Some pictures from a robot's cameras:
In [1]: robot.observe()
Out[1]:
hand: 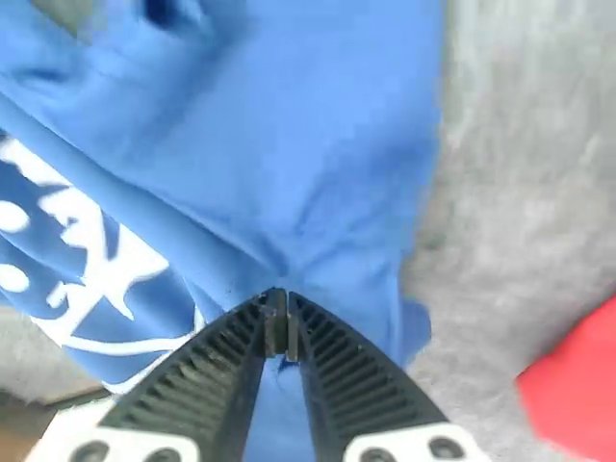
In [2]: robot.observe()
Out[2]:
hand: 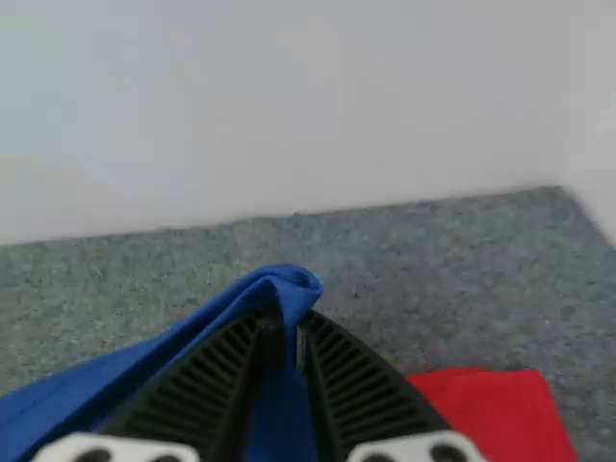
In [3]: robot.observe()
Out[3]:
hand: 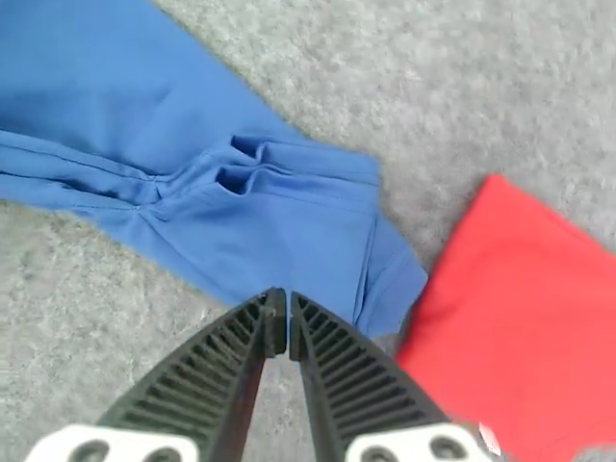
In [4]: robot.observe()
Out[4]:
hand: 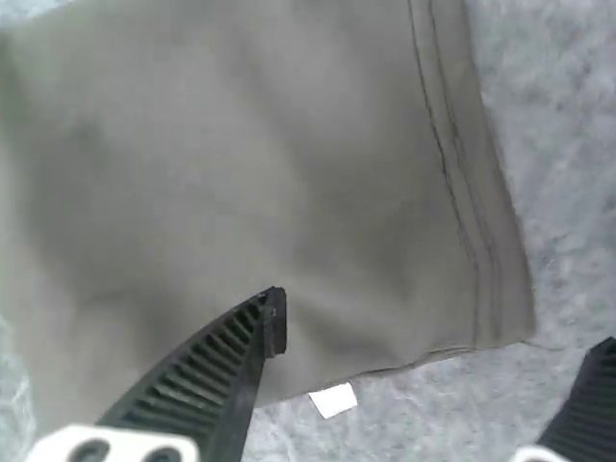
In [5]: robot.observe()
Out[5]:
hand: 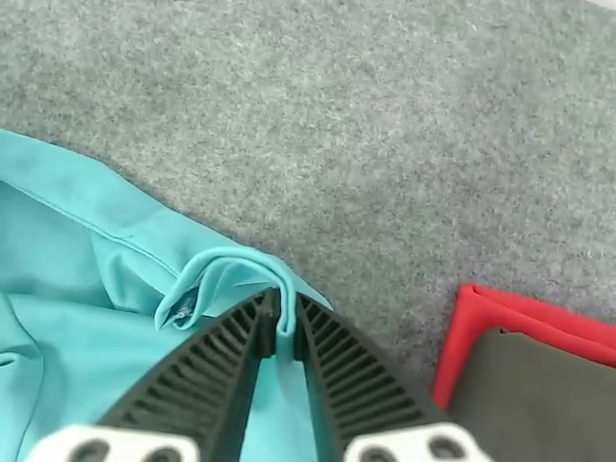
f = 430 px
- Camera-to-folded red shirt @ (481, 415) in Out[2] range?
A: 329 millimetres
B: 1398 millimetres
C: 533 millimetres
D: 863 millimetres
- A: 329 millimetres
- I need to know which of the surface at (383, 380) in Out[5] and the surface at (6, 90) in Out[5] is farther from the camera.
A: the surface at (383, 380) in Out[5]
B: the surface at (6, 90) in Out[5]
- B: the surface at (6, 90) in Out[5]
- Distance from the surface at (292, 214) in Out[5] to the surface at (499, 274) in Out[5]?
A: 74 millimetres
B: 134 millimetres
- B: 134 millimetres
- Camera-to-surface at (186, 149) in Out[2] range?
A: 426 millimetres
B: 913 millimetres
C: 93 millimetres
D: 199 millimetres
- A: 426 millimetres
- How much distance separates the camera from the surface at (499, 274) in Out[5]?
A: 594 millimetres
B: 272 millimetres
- B: 272 millimetres
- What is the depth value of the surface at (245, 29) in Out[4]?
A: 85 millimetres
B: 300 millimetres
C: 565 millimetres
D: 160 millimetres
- D: 160 millimetres
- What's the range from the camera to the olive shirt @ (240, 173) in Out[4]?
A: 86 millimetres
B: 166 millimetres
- B: 166 millimetres
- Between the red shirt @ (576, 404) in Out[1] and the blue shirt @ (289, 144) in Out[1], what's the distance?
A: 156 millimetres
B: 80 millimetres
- A: 156 millimetres
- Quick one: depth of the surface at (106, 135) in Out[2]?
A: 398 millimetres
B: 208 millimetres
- A: 398 millimetres
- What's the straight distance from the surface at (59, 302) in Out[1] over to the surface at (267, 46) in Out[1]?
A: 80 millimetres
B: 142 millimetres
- B: 142 millimetres
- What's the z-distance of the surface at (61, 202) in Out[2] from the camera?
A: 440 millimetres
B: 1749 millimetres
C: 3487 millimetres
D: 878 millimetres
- A: 440 millimetres
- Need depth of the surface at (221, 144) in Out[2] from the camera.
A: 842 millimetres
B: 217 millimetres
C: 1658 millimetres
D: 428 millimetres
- D: 428 millimetres
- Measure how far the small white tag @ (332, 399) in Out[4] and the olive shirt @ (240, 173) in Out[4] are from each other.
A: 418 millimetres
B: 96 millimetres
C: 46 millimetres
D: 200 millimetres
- B: 96 millimetres
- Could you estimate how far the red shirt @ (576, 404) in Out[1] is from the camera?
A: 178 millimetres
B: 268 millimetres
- A: 178 millimetres
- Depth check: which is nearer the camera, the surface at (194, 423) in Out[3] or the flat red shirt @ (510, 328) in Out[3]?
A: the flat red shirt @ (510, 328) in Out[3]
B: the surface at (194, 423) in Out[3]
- B: the surface at (194, 423) in Out[3]
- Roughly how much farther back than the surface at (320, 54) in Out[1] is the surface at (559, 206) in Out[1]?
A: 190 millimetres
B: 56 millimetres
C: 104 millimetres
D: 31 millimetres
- D: 31 millimetres
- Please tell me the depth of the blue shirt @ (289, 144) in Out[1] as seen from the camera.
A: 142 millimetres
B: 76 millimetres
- A: 142 millimetres
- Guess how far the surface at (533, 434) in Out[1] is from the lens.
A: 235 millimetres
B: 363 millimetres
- A: 235 millimetres
